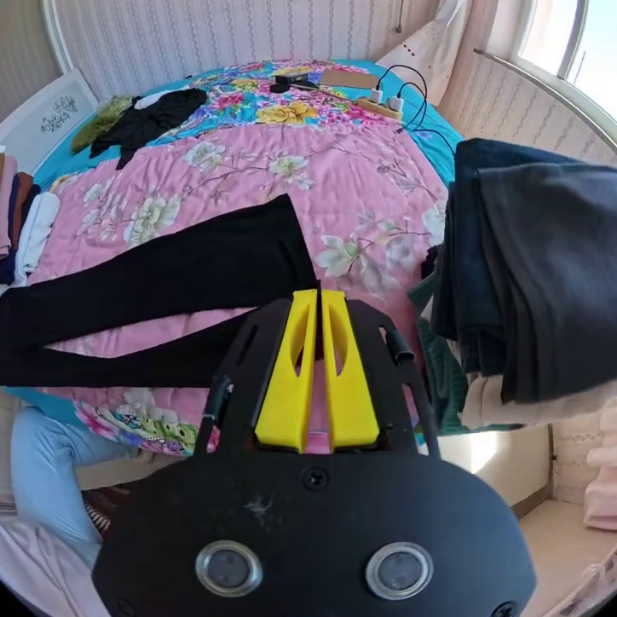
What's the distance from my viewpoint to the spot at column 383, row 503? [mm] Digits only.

41

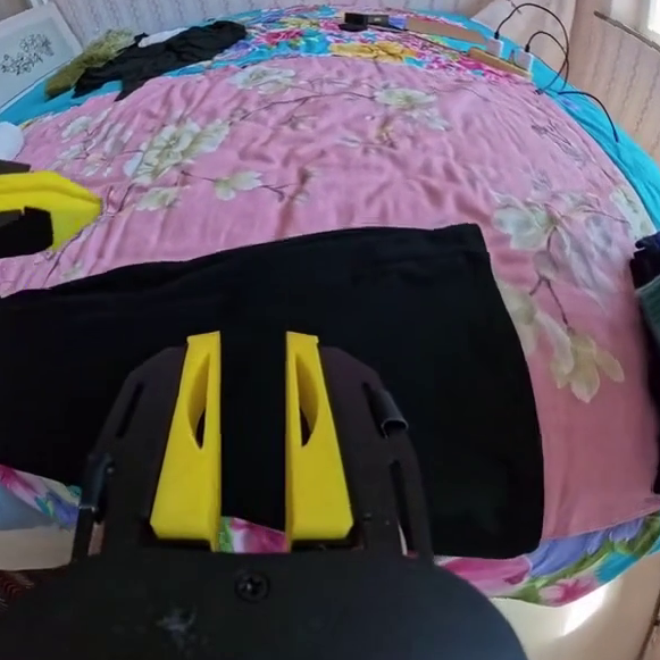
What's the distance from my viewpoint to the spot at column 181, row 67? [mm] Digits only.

682

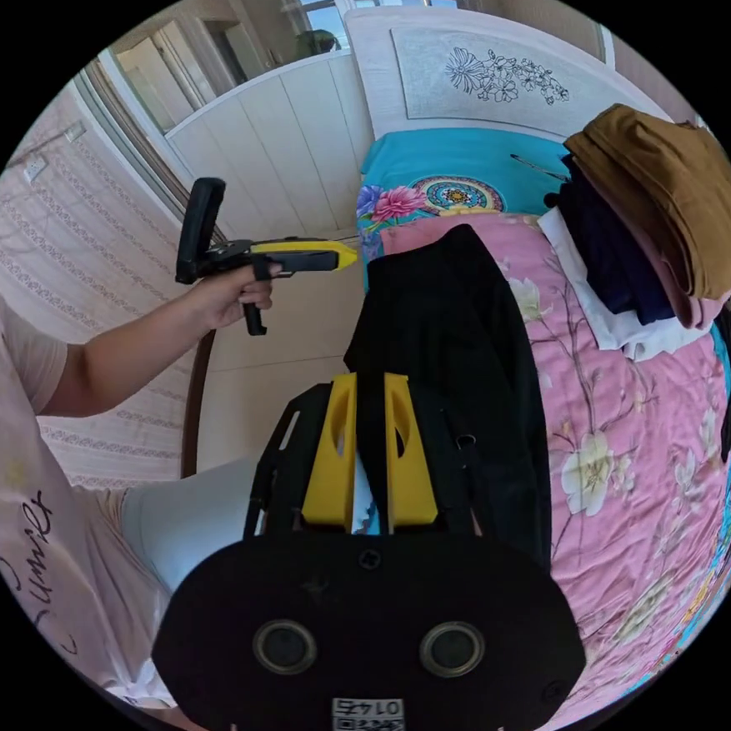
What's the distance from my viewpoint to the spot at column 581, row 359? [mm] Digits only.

229

